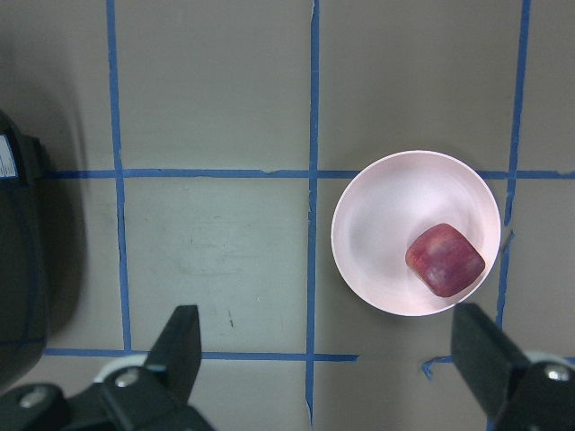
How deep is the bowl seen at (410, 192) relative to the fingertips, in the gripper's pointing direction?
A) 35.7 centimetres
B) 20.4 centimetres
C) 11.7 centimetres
A

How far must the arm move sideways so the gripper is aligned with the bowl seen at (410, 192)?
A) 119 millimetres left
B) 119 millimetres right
B

